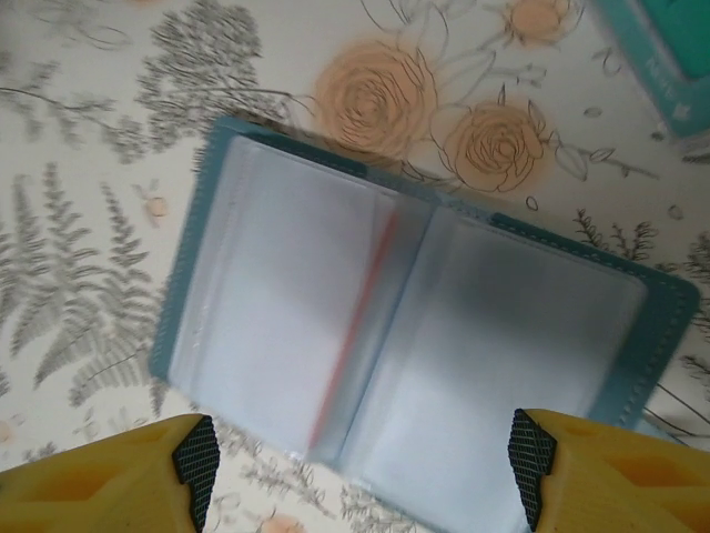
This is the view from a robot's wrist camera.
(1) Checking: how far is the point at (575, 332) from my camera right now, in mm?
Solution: It's 120 millimetres away.
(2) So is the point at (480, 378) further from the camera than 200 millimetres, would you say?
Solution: no
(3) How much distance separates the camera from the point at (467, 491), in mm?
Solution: That's 133 millimetres.
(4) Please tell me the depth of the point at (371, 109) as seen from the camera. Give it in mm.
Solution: Roughly 140 millimetres.
